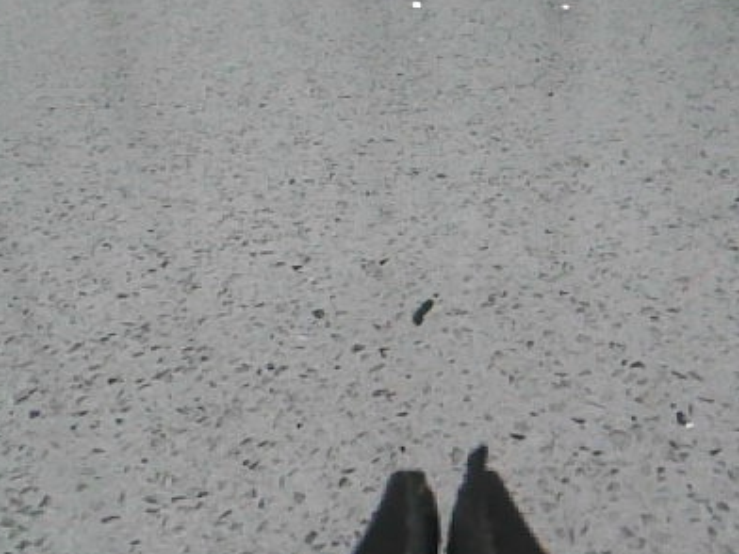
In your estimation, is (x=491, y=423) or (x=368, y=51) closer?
(x=491, y=423)

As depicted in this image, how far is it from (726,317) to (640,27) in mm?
187

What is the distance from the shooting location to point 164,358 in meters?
0.22

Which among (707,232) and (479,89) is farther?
(479,89)

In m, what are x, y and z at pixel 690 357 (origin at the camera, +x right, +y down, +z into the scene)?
(0.070, 0.018, 0.199)

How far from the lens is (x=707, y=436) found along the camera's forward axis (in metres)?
0.18

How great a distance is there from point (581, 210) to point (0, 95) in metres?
0.24

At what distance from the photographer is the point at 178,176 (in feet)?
0.99

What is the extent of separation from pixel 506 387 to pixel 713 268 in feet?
0.22

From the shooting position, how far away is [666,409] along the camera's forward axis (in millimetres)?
188

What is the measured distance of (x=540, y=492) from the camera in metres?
0.17

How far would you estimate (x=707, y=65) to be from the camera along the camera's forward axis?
32.2cm

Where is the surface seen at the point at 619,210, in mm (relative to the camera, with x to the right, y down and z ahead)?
(69, -18, 252)

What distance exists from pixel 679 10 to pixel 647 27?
0.81 inches

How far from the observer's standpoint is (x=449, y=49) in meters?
0.36

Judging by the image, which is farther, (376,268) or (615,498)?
(376,268)

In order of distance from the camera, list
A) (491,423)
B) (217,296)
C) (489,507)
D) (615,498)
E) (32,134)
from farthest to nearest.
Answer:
1. (32,134)
2. (217,296)
3. (491,423)
4. (615,498)
5. (489,507)

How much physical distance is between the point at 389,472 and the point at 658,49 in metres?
0.22

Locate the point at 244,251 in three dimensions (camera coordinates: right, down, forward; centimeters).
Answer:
(-3.4, -0.7, 25.9)

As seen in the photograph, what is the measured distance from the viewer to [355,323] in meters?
0.23

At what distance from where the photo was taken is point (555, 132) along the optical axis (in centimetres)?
29.5

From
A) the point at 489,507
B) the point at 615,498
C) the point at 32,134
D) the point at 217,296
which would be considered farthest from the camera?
the point at 32,134

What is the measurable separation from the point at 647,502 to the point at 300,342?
9.0cm
